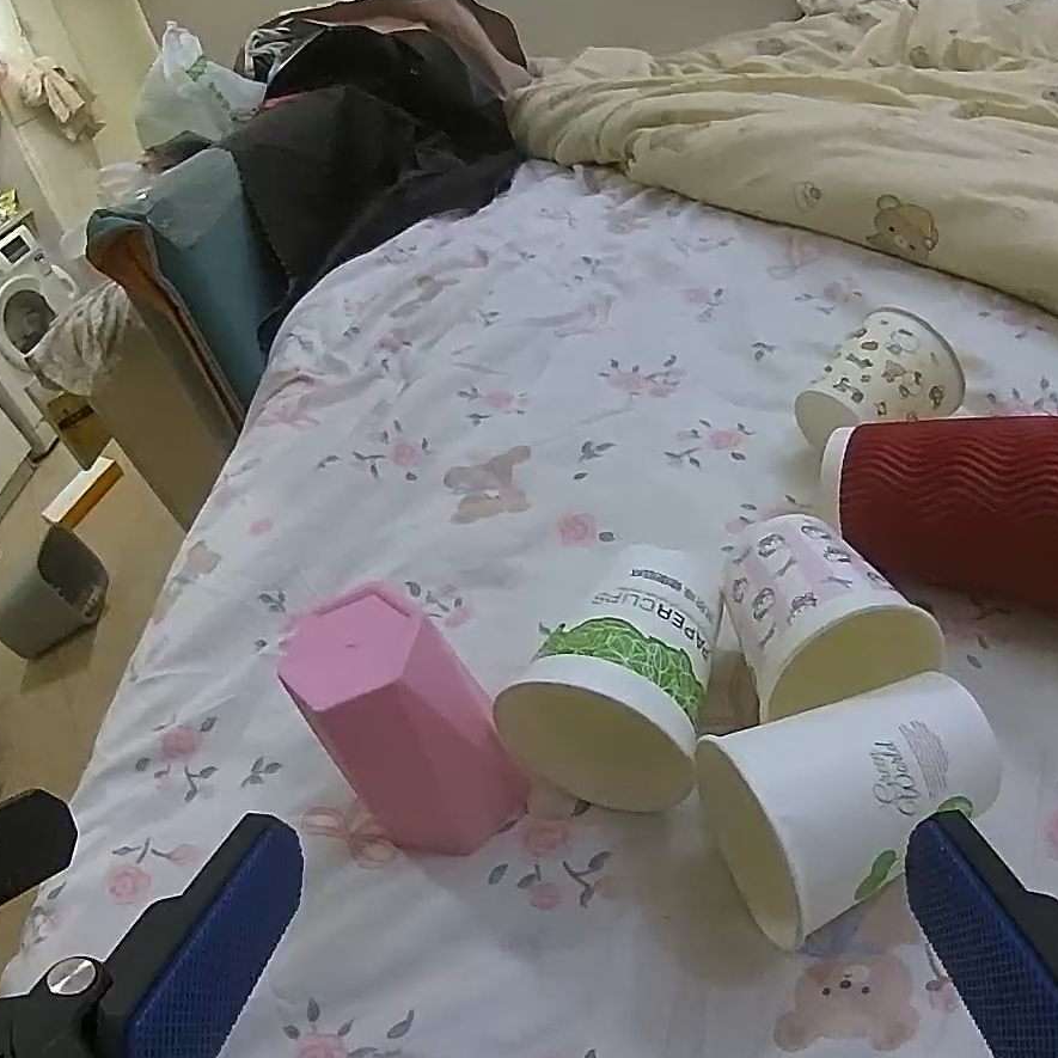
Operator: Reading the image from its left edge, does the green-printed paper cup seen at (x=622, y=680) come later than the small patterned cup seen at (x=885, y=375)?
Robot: no
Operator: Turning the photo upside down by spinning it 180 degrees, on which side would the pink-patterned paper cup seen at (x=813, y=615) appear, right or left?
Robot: left
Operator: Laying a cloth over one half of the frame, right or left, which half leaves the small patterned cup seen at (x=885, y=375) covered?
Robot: right
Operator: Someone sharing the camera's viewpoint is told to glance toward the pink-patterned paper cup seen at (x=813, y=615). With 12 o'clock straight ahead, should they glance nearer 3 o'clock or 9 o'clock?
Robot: 3 o'clock
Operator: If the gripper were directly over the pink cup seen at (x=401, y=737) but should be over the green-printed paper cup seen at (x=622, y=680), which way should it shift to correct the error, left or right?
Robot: right
